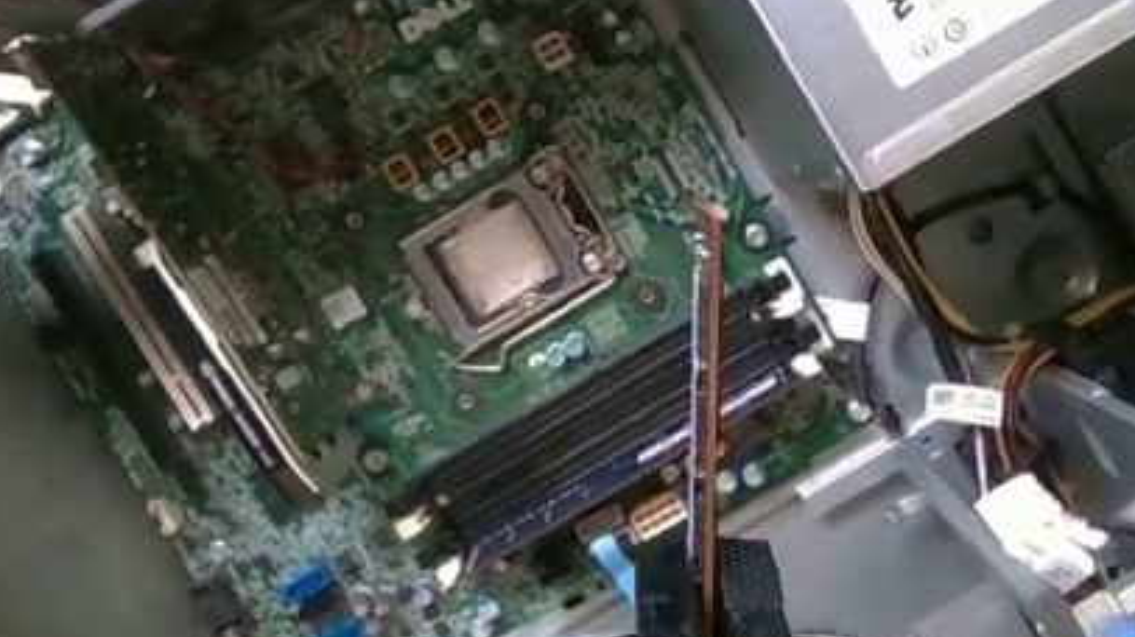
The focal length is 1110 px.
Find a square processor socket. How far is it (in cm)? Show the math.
Location: (515, 258)
Endpoints: (428, 304), (594, 207)
Apparent size = sqrt((594 - 428)^2 + (304 - 207)^2) = 192 px
True size: about 6.7 cm
Distance = focal length * true size / apparent size = 1110 * 6.7 / 192 = 38.7 cm
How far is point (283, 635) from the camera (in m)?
0.400
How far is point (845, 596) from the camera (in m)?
0.415
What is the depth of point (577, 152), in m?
0.386
